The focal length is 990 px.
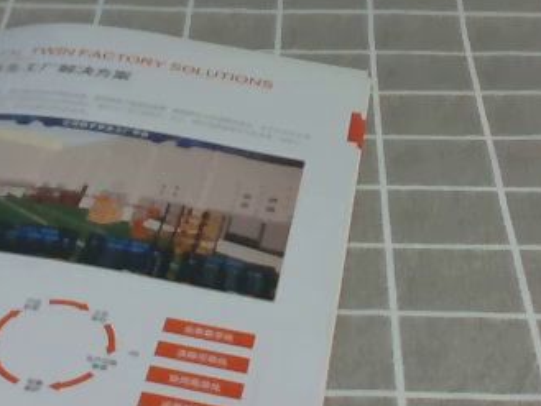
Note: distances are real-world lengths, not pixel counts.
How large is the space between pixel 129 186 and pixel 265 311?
3.73 inches

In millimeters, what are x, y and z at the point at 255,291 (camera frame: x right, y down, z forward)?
(-5, 33, 365)

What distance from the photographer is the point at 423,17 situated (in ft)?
1.804

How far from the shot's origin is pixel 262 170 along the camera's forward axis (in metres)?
0.429

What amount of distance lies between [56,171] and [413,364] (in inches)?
6.96

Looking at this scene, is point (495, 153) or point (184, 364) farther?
point (495, 153)

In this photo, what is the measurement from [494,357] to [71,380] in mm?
144

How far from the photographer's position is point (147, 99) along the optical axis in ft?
1.554

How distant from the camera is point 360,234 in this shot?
1.302 ft

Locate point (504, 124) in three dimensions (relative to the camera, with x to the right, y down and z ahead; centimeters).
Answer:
(10.8, -3.6, 46.7)

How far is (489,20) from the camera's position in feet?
1.797

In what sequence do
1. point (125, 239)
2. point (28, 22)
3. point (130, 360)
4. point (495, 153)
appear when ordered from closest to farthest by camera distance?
1. point (130, 360)
2. point (125, 239)
3. point (495, 153)
4. point (28, 22)

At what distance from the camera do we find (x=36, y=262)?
373mm

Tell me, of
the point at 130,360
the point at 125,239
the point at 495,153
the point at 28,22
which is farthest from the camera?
the point at 28,22

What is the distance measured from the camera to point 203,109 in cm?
46.9

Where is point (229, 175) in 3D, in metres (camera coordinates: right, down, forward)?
(-0.018, -0.012, 0.426)

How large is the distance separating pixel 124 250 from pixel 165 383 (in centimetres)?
7.0

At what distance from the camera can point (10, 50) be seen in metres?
0.508

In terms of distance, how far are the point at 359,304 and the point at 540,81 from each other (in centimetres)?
19.4

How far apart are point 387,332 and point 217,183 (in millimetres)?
109

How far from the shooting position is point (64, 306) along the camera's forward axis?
0.354 meters

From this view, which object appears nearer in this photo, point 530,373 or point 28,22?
point 530,373

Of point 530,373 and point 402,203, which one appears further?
point 402,203
